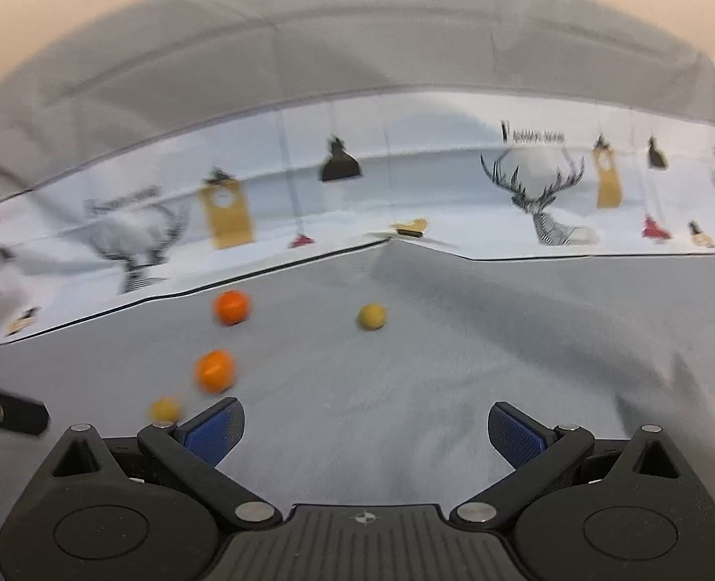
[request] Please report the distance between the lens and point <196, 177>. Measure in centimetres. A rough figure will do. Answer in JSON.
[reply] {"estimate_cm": 49}
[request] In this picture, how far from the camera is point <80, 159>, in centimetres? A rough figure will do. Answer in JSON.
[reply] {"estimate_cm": 44}
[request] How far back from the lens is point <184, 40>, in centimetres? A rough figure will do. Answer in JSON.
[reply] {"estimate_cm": 41}
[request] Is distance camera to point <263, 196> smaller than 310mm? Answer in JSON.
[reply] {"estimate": false}
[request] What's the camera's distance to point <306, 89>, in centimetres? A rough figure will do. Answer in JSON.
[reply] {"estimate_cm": 46}
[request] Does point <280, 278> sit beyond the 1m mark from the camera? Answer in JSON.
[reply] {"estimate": false}
